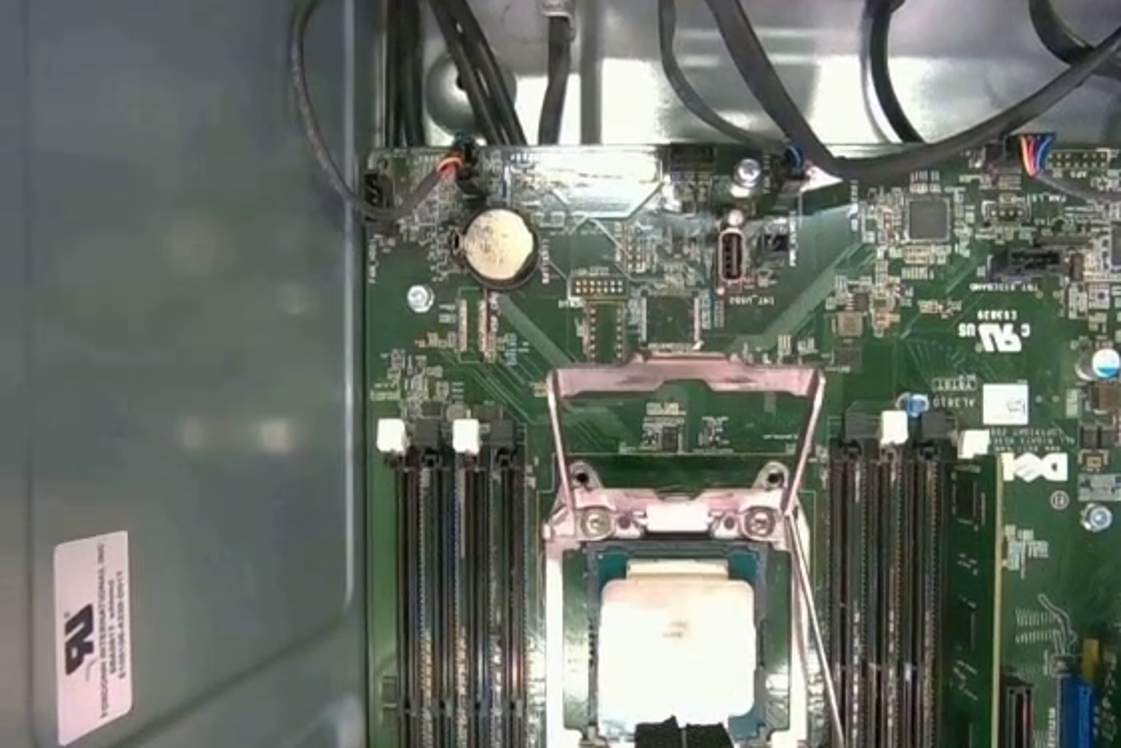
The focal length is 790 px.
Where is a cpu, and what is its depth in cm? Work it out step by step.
Location: (679, 645)
Edges: (597, 648), (756, 648)
Size in pixels = 756 − 597 = 159 px
True size ≈ 4.5 cm
Distance from the camera = focal length × true size / size in pixels = 790 × 4.5 / 159 = 22.4 cm
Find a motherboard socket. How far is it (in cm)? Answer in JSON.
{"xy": [581, 655], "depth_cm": 22.9}
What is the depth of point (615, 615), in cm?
22.3
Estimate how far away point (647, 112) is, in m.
0.242
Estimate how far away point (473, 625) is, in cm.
23.0
